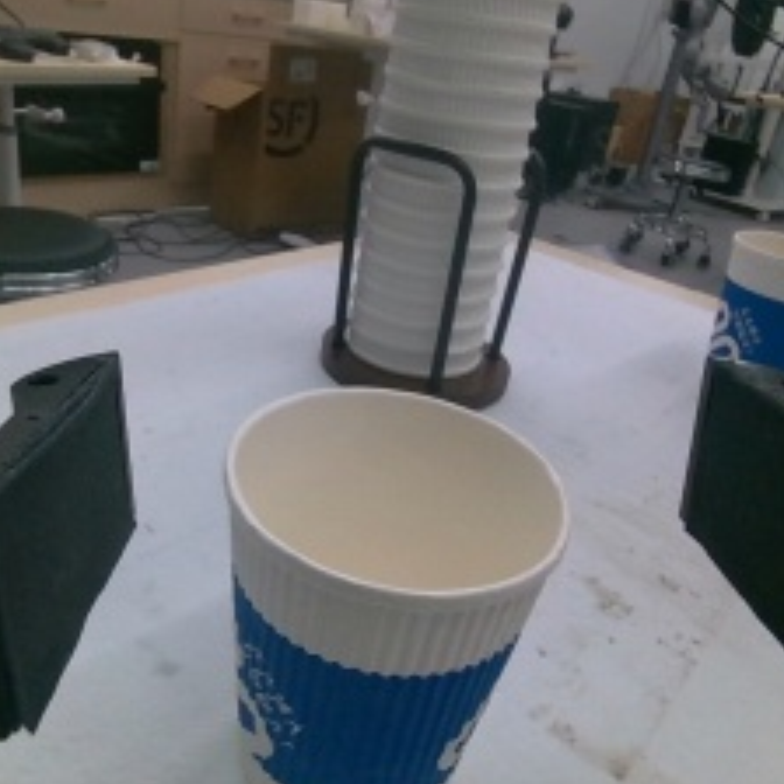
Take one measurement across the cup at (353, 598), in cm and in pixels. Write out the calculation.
Physical size ≈ 6.3 cm
Opposite edges: (236, 598), (537, 598)
Size in the image = 537 - 236 = 301 px
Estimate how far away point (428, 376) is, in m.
0.392
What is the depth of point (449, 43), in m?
0.335
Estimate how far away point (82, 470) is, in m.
0.086
